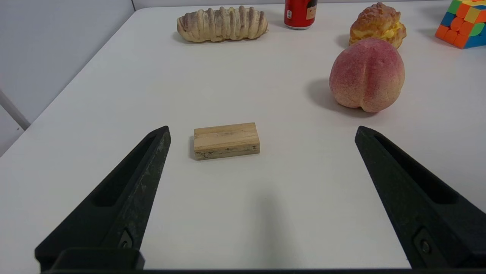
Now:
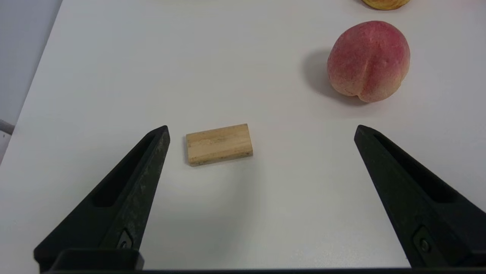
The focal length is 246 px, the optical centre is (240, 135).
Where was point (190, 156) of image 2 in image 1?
[195, 146]
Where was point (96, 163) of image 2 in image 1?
[99, 155]
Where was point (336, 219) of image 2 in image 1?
[353, 214]
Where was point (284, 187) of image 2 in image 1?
[292, 182]
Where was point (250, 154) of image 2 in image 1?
[257, 149]
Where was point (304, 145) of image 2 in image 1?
[312, 146]
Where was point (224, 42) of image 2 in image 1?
[236, 72]
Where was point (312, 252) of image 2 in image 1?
[327, 249]
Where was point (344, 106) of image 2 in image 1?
[349, 117]
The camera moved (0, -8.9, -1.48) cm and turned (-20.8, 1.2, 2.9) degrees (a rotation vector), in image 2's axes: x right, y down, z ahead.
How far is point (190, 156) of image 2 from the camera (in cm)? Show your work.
In image 1: (195, 146)
Lens distortion: small
Corrected for the turn = (195, 146) rotated by (20.8, -1.2, -2.9) degrees = (185, 56)
Shift in y = 56 - 156 = -100 px
Pixels from centre = 56 - 135 = -79 px
Depth = (focal length * move down - pixels from centre * move ahead) / shift = (246 * (-8.9) - (-79) * (-1.48)) / (-100) = (-2189.4 - 116.92) / (-100) = -2306.32 / (-100) = 23.1 cm
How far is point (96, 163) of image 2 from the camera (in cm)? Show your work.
In image 1: (99, 155)
Lens distortion: small
Corrected for the turn = (99, 155) rotated by (20.8, -1.2, -2.9) degrees = (86, 71)
Shift in y = 71 - 163 = -92 px
Pixels from centre = 71 - 135 = -64 px
Depth = (focal length * move down - pixels from centre * move ahead) / shift = (246 * (-8.9) - (-64) * (-1.48)) / (-92) = (-2189.4 - 94.72) / (-92) = -2284.12 / (-92) = 24.8 cm
